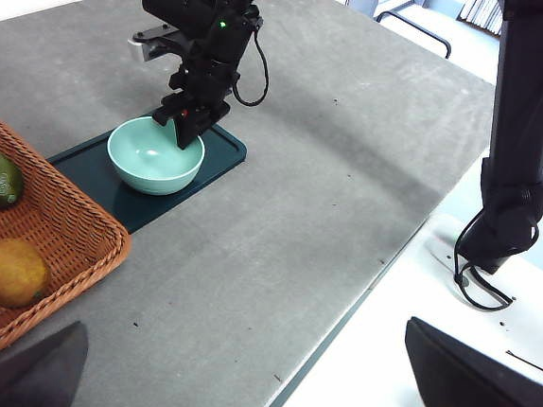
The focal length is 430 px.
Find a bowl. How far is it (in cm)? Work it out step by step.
Pixel: (154, 156)
Edge pixels: (114, 130), (193, 179)
Span in pixels = √((193 − 114)² + (179 − 130)²) = 93 px
Real span ≈ 11.9 cm
Depth = focal length × real span / span in pixels = 430 × 11.9 / 93 = 55.0 cm
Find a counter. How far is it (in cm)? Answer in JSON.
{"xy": [317, 189], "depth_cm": 63.1}
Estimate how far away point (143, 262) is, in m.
0.503
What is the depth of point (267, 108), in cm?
74.1
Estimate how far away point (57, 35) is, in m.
0.773
